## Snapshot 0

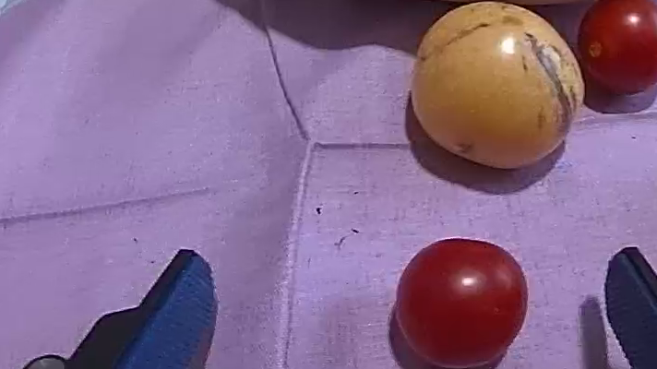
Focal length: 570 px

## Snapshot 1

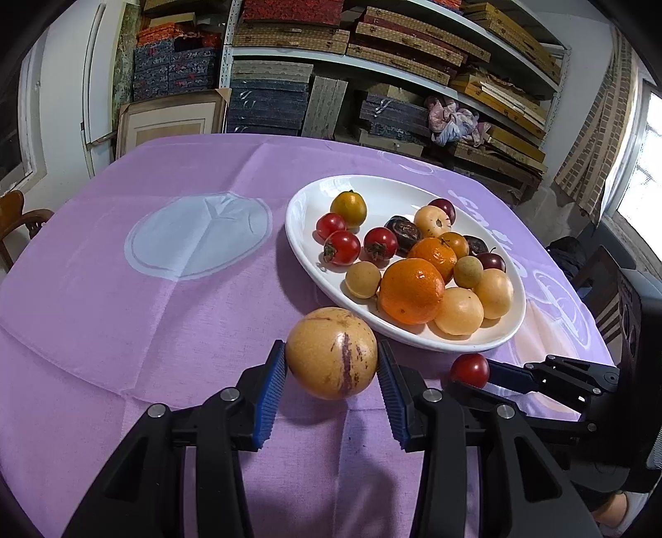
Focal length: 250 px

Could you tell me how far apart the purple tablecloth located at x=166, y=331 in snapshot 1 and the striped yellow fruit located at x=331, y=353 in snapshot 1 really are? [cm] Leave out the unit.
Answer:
12.9
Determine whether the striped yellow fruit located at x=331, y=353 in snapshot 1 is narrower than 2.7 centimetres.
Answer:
No
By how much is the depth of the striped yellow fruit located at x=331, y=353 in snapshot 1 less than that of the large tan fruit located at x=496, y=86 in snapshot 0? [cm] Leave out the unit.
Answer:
2.8
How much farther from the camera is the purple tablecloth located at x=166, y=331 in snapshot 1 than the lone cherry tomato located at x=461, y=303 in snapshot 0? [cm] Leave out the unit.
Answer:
5.0
